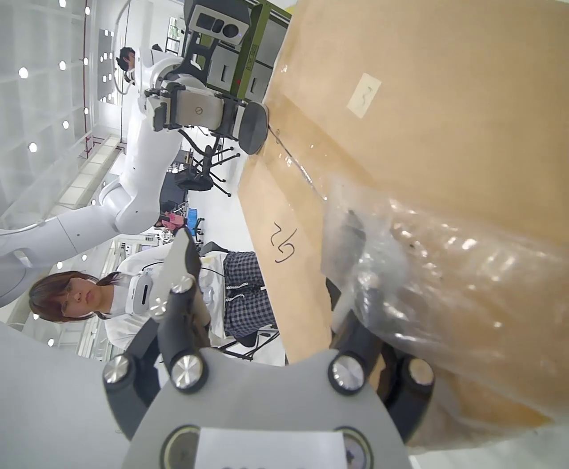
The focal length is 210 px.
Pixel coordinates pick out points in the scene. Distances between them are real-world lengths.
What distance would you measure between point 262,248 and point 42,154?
6357 millimetres

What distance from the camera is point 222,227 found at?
10.318ft

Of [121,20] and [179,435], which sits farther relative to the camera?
[121,20]

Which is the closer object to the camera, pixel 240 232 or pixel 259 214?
pixel 259 214

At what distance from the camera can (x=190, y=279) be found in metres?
0.087

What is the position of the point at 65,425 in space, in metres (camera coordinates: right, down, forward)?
(-0.264, 0.251, 0.230)

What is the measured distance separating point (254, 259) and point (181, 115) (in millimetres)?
740

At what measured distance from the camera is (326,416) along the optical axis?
0.162 ft

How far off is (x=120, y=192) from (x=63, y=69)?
6.443 m

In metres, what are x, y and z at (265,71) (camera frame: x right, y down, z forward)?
(-0.080, -1.292, 1.703)

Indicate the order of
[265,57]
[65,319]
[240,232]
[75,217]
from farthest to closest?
[240,232] > [265,57] > [65,319] > [75,217]

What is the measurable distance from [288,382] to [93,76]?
723.2 cm

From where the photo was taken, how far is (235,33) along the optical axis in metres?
0.221

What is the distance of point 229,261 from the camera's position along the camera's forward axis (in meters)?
1.007

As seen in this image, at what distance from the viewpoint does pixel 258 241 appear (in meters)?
0.241

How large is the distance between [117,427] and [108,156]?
670.0 cm

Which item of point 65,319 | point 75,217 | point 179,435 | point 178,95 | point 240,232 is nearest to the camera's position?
point 179,435

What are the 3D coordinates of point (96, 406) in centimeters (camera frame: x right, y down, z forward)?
(-24.5, 24.7, 26.5)

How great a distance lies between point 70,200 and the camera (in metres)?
4.711

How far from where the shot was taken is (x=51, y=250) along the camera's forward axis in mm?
393

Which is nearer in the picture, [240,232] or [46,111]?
[240,232]

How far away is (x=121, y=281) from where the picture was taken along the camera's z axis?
859 mm

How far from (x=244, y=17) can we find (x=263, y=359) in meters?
1.946
